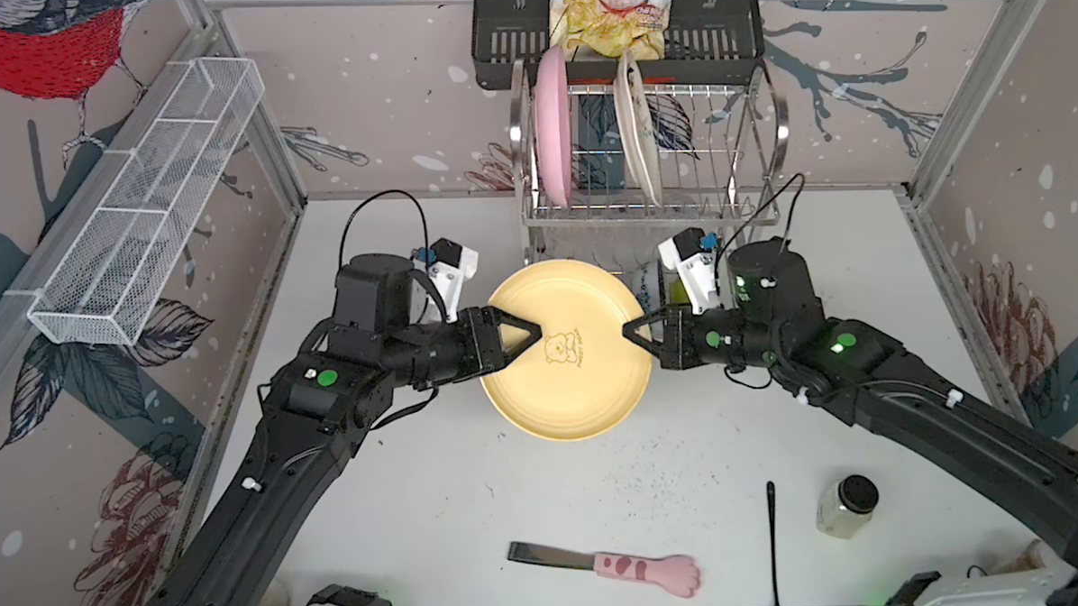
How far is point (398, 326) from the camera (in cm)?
59.4
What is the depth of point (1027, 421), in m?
0.986
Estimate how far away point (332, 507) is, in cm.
86.9
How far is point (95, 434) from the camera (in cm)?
77.8
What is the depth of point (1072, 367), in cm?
89.6
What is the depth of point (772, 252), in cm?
61.2
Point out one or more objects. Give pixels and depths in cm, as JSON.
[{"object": "white floral plate", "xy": [633, 93], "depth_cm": 86.2}, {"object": "pink plate", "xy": [552, 102], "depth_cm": 71.2}, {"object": "white wire mesh shelf", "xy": [137, 208], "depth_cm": 78.8}, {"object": "small black lid jar", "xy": [844, 507], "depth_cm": 77.3}]
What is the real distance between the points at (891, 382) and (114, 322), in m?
0.715
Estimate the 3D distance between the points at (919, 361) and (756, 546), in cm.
40.0
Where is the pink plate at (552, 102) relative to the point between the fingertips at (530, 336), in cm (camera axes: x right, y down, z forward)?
2.5, -25.7, -2.0
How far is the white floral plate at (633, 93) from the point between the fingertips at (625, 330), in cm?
31.6
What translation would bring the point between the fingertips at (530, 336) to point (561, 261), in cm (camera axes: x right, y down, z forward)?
3.4, -8.3, 1.9
